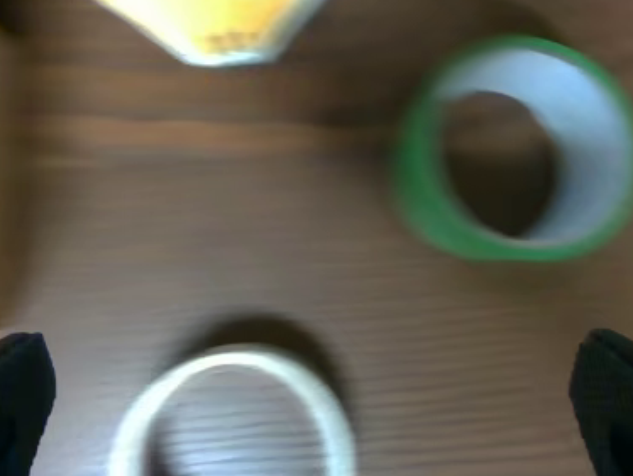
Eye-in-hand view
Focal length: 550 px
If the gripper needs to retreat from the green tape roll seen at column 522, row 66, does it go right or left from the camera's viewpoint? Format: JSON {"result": "left"}
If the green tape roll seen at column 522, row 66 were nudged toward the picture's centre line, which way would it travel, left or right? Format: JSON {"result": "left"}
